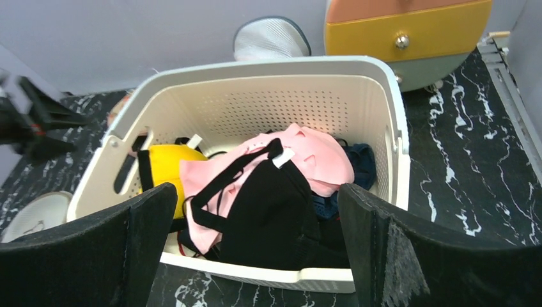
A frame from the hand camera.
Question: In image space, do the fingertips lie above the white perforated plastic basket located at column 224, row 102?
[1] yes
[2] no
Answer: 2

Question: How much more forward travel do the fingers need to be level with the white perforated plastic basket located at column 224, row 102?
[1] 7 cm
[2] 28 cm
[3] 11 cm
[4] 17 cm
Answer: 2

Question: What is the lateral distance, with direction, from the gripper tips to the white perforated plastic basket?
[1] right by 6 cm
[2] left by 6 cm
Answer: 2

